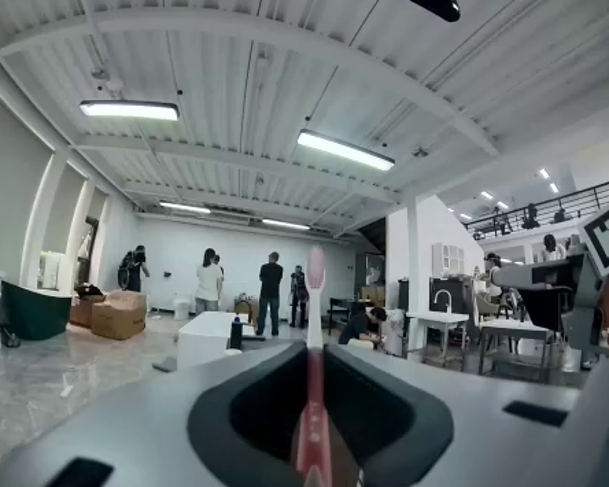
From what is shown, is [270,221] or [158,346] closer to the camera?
[158,346]

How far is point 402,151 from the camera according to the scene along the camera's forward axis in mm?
2447

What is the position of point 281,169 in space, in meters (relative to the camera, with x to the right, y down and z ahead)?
(-0.343, -1.109, 2.978)

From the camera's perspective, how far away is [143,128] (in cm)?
216.5

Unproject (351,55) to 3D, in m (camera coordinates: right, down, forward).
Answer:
(0.341, -1.426, 1.213)

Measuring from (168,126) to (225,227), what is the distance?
9.845ft

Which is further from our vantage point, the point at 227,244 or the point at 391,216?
the point at 227,244

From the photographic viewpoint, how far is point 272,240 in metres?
5.47

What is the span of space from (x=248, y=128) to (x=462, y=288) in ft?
11.95

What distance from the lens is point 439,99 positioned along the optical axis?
56.28 inches

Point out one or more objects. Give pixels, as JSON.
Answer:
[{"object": "toothbrush", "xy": [312, 353]}]

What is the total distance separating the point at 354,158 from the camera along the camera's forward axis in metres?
2.21

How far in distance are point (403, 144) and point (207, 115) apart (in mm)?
2415

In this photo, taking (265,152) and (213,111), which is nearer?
(213,111)

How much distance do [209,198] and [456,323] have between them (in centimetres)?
486.6

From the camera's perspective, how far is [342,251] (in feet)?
18.21

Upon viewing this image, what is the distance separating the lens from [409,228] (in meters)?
3.10

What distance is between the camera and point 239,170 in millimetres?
3317
